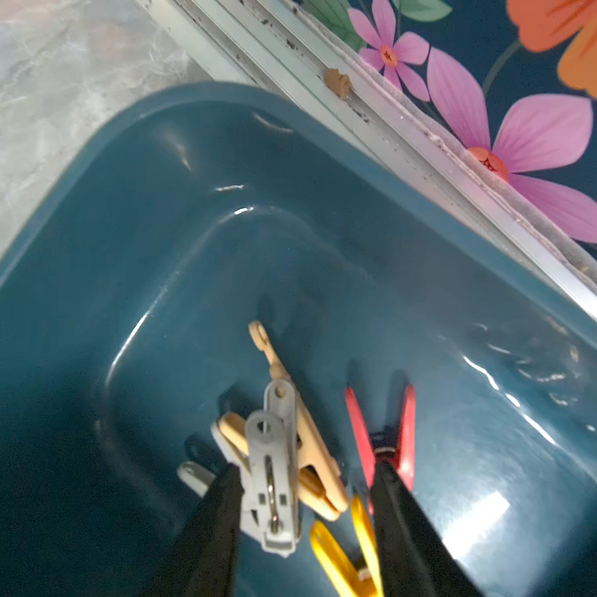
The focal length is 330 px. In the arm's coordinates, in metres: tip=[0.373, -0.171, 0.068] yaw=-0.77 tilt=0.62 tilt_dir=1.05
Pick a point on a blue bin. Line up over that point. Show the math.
Blue bin: pixel (217, 216)
Spot straight below the gripper: (315, 442)
Error right in the picture ≈ -0.045 m
Error up in the picture ≈ 0.088 m
Picture right, in the arm's axes = (cos(yaw), sin(yaw)) = (cos(-0.77), sin(-0.77)) = (0.718, -0.696)
Picture up, in the arm's axes = (-sin(yaw), cos(yaw)) = (0.696, 0.718)
Move = error right · picture right + error up · picture up = -0.045 · (0.718, -0.696) + 0.088 · (0.696, 0.718) = (0.029, 0.095) m
Goal = tip + move = (0.373, -0.171) + (0.029, 0.095) = (0.402, -0.076) m
Distance to move = √(0.029² + 0.095²) = 0.099 m
Already lined up (within 0.02 m)? 0.099 ≥ 0.02, so no
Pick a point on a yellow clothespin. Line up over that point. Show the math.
Yellow clothespin: pixel (352, 577)
Spot straight below the gripper: (315, 442)
Error right in the picture ≈ 0.014 m
Error up in the picture ≈ -0.050 m
Picture right, in the arm's axes = (cos(yaw), sin(yaw)) = (cos(-0.77), sin(-0.77)) = (0.718, -0.696)
Picture up, in the arm's axes = (-sin(yaw), cos(yaw)) = (0.696, 0.718)
Move = error right · picture right + error up · picture up = 0.014 · (0.718, -0.696) + (-0.050) · (0.696, 0.718) = (-0.025, -0.046) m
Goal = tip + move = (0.373, -0.171) + (-0.025, -0.046) = (0.348, -0.217) m
Distance to move = √((-0.025)² + (-0.046)²) = 0.052 m
Already lined up (within 0.02 m)? 0.052 ≥ 0.02, so no
